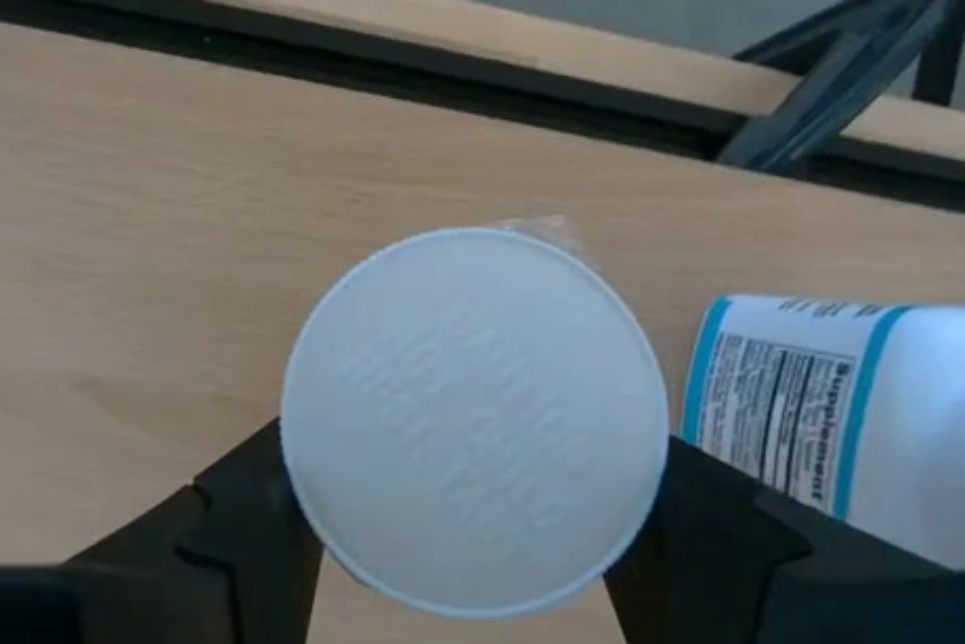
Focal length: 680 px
- Would you mind estimating how wide the white bottle cap located at column 473, row 410 is? Tell me briefly.
- 4.5cm or so.
- Quick one: depth of the white bottle cap located at column 473, row 410? Answer in a sentence.
- The white bottle cap located at column 473, row 410 sits about 7.9cm away.
